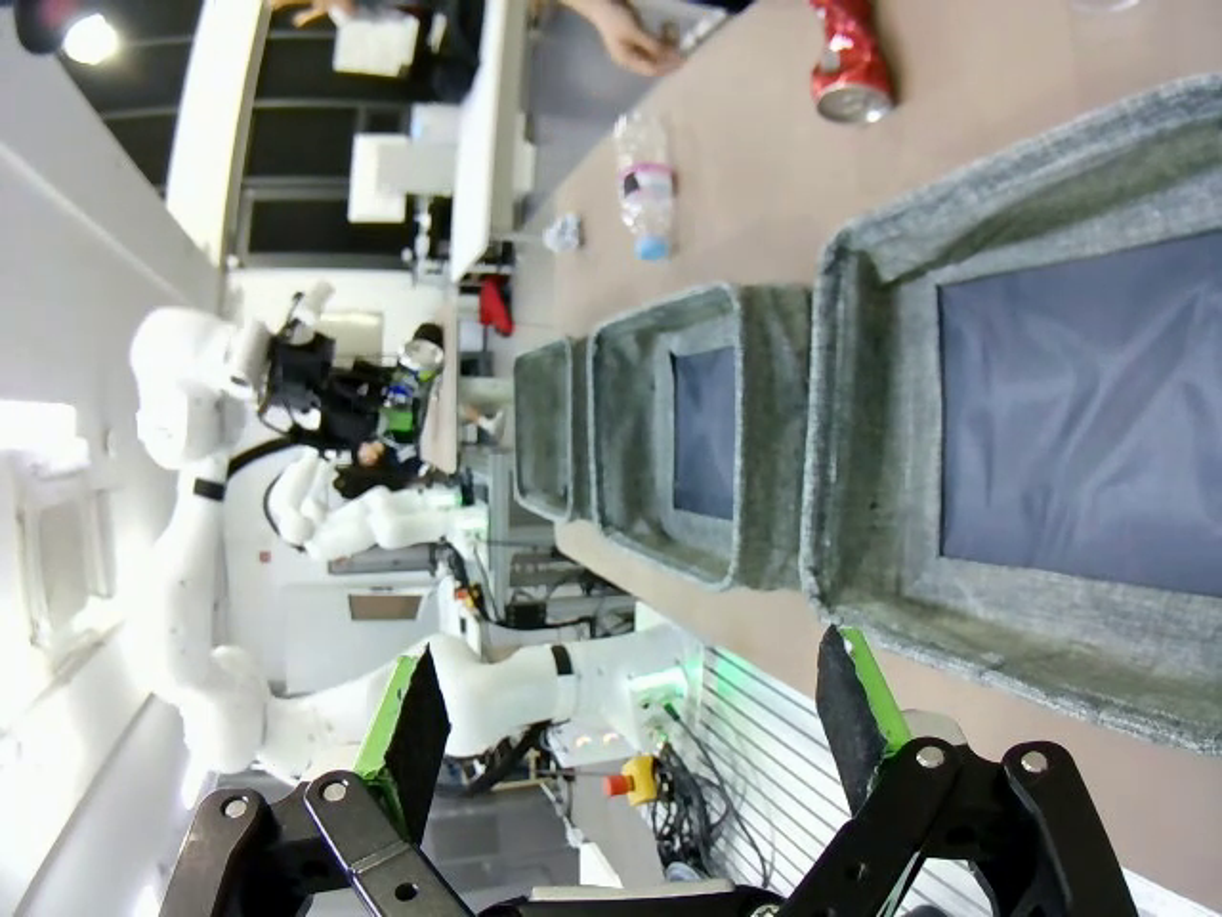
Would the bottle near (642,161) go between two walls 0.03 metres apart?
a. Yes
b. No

b.

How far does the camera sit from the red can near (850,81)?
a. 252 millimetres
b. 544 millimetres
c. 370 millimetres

c.

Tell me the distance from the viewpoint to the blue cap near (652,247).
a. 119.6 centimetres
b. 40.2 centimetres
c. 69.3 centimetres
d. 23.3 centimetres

c.

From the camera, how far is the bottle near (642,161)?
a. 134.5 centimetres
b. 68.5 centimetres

b.

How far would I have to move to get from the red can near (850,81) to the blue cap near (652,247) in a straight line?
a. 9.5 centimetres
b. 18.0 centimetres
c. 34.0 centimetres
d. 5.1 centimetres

c.

